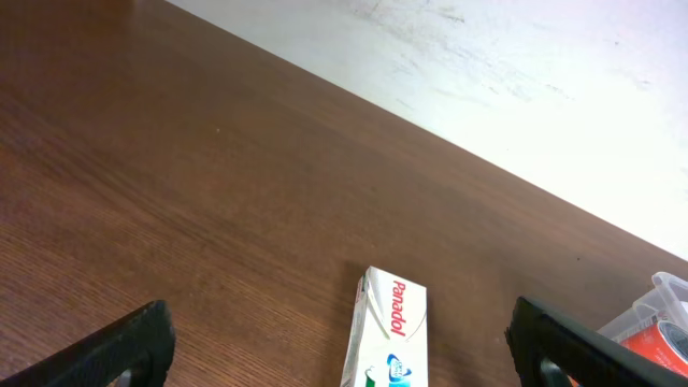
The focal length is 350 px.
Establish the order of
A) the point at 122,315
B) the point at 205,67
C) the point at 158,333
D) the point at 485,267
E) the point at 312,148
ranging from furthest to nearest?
the point at 205,67 > the point at 312,148 > the point at 485,267 > the point at 122,315 > the point at 158,333

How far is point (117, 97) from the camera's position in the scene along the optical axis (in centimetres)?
37.1

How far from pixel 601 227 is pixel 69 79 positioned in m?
0.760

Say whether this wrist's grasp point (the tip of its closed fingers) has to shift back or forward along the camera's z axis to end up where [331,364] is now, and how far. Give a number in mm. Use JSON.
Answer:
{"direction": "forward", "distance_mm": 143}

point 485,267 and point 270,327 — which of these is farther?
point 485,267

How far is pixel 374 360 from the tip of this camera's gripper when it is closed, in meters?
0.146

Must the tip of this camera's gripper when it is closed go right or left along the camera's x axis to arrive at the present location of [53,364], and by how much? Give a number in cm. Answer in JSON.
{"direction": "left", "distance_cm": 5.1}

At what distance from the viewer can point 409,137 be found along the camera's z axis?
0.557 meters

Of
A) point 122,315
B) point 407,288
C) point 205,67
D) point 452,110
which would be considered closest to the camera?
point 122,315

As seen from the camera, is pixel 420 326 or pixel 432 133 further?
pixel 432 133

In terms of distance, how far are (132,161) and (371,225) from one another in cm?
23.2

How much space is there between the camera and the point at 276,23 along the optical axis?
58.6 centimetres

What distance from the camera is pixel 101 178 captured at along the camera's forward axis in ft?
0.934

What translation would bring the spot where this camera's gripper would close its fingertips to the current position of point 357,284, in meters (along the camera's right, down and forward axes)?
(0.011, 0.043, 0.203)

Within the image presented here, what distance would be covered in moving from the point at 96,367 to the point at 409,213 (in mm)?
358

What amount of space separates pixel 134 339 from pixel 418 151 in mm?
491

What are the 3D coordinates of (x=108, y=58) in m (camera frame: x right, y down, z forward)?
(-0.288, -0.165, 0.420)

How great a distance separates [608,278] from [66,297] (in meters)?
0.574

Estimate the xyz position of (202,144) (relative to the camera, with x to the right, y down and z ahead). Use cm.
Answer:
(-14.9, -5.2, 36.2)

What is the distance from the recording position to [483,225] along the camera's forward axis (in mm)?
442

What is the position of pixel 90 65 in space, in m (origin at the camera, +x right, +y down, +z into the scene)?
(-0.292, -0.148, 0.396)

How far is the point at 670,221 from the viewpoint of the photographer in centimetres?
56.1

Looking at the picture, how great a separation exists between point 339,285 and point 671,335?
0.251 metres

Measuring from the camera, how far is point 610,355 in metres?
0.063

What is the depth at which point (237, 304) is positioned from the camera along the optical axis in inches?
9.70

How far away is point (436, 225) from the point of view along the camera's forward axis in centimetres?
40.6

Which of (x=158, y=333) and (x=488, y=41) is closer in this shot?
(x=158, y=333)
